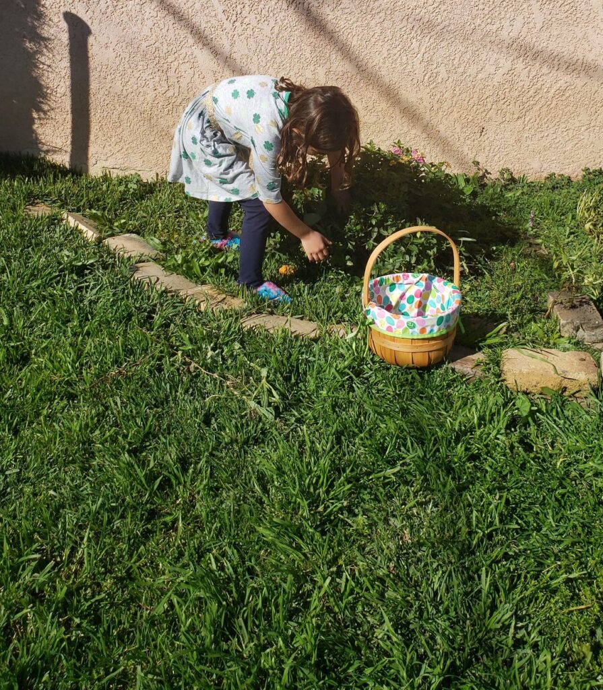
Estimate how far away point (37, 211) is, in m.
4.197
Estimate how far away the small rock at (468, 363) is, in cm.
291.6
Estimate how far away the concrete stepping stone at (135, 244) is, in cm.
383.4
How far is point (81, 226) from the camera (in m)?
4.000
